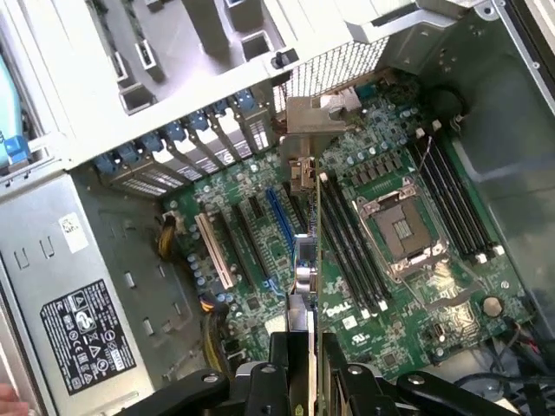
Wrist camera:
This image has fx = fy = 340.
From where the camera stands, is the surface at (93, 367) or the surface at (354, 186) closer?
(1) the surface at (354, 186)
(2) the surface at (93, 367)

2

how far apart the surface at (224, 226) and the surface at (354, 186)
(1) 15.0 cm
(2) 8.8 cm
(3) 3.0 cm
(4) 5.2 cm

1

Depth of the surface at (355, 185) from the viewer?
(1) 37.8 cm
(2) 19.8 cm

1

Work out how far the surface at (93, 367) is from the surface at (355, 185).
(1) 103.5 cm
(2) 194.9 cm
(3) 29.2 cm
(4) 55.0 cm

3

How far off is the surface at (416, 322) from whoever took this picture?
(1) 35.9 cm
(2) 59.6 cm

1

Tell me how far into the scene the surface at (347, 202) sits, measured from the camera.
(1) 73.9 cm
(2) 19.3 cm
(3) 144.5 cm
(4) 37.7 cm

4

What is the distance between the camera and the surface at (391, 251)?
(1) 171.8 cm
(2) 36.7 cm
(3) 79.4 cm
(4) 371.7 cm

2

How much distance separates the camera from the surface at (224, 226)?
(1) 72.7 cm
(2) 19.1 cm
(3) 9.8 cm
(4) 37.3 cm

4

